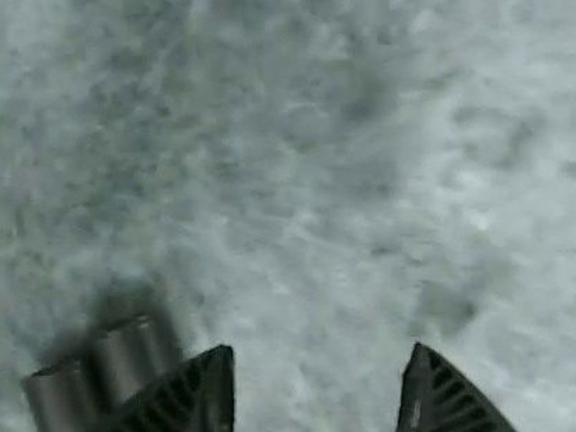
**How far away does the surface at 154,313 sit from the point where this was shot? (in centimetres) A rough figure will do. Spell it out.**
Sixteen centimetres

**From the camera, how far is the black sleeve @ 132,355? (in centimetres) A rough figure will do. Spell it out.**
Fifteen centimetres

**Give the depth of the surface at 128,68 relative to the camera. (in centimetres) A rough figure will do. Spell it out.**
Sixteen centimetres

**How far into the scene is the surface at 288,260, counting from the camera? (in centimetres) A rough figure will do. Spell it out.**
Seventeen centimetres

